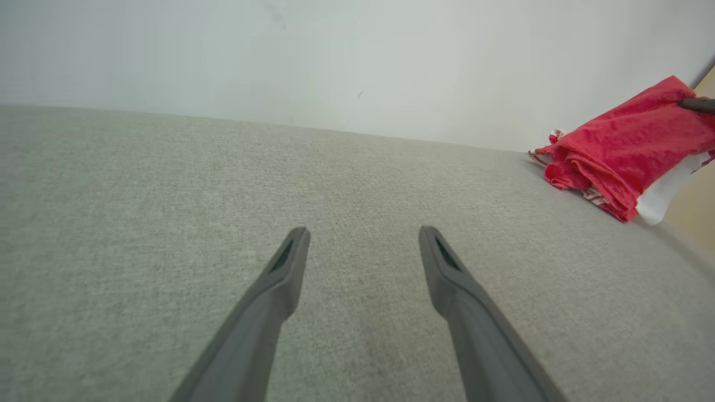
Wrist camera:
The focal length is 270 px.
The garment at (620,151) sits 32.8 cm from the camera.
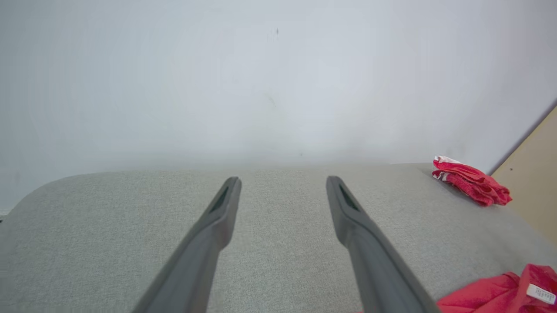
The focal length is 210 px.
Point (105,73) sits 42.6 cm from the camera.
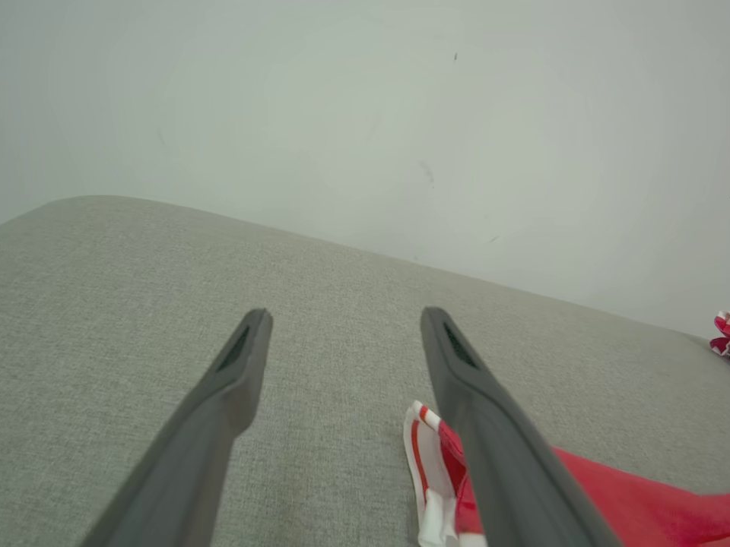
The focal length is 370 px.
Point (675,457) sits 28.3 cm from the camera.
